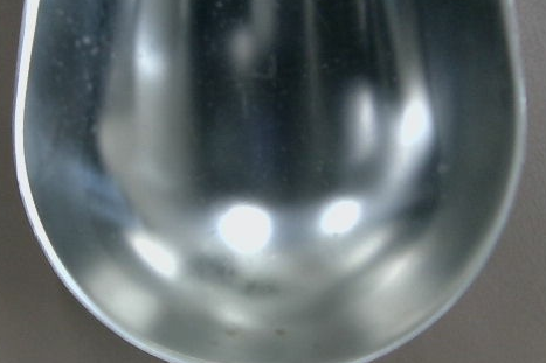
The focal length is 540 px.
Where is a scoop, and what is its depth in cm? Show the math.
Pixel: (270, 130)
Opposite edges: (29, 217), (505, 217)
Span in the image = 505 - 29 = 476 px
Physical span ≈ 11.9 cm
Depth = focal length · physical span / span in the image = 540 · 11.9 / 476 = 13.5 cm
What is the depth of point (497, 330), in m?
0.160
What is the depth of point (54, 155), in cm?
13.2
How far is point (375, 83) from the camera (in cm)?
13.4
